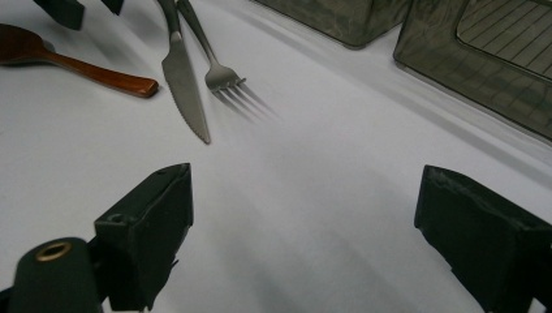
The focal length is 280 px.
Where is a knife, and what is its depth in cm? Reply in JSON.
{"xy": [177, 65], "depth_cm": 21.6}
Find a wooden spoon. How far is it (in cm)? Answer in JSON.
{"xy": [24, 48], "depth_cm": 22.8}
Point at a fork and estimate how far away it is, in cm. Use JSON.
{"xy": [223, 80], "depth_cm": 20.2}
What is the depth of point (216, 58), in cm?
22.5
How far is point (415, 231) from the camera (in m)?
0.130
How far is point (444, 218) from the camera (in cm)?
8.2
